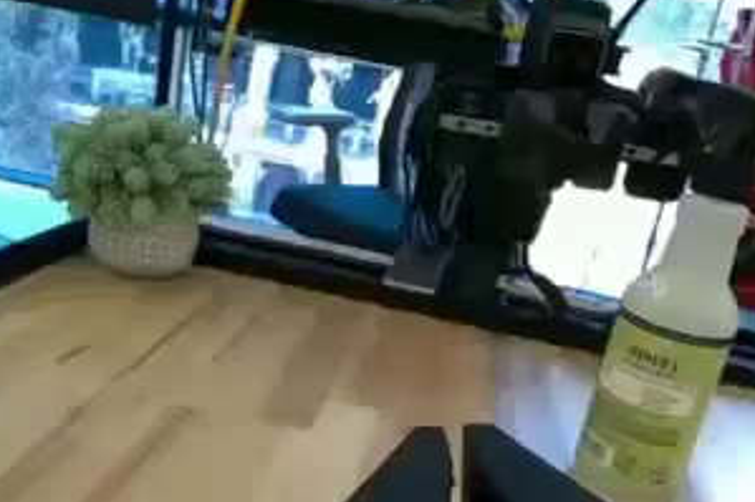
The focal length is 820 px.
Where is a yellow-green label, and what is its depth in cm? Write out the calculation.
Pixel: (662, 364)
Opposite edges: (595, 402), (697, 433)
Size in the image = sqrt((697 - 595)**2 + (433 - 402)**2) = 107 px
Physical size ~ 6.0 cm
Depth = focal length * physical size / size in the image = 820 * 6.0 / 107 = 46.0 cm
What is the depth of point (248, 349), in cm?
61.3
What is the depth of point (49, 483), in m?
0.410
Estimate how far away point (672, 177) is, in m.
0.577
